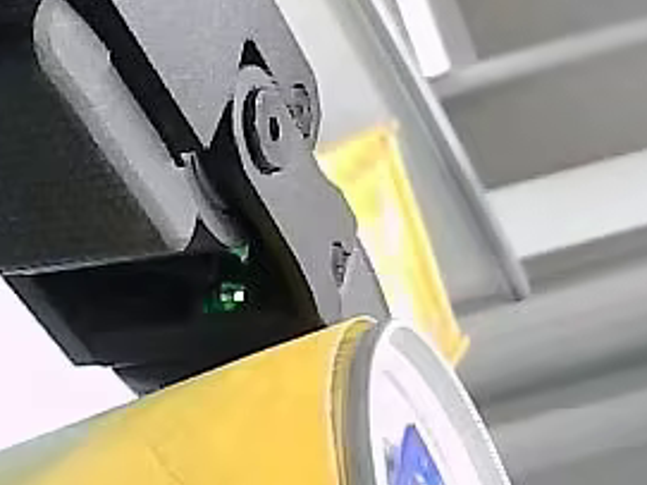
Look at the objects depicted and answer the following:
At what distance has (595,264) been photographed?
2.688 m

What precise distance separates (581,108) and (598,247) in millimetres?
235

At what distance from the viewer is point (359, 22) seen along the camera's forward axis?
2.145 meters

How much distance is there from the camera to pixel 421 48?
8.281ft

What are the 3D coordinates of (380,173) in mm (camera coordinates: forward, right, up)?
(1904, 68, 82)

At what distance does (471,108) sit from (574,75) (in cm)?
18.9

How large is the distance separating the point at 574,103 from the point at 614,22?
16.2cm

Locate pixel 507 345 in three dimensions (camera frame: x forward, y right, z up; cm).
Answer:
(241.4, 27.7, -15.0)

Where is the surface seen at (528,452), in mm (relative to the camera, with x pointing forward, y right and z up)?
(1645, 213, -212)

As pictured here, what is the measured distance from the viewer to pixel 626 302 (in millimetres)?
2378

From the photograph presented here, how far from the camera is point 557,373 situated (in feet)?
7.865

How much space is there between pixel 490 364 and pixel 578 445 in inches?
30.94

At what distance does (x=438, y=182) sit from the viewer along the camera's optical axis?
7.805 feet

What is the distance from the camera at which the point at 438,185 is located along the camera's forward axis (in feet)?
7.827

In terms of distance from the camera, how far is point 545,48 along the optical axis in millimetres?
2504

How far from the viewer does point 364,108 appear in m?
2.271

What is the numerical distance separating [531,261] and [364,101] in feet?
1.911
